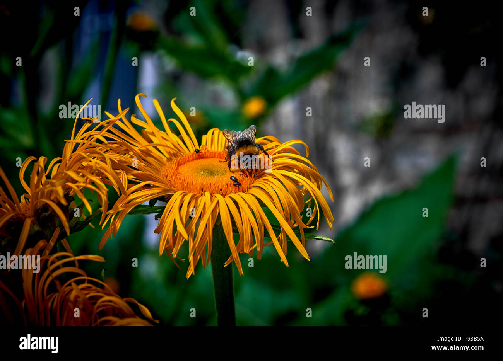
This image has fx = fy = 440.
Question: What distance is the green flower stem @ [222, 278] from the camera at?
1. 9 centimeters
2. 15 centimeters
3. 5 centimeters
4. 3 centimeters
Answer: 2

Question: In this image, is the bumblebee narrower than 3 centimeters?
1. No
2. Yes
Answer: 2

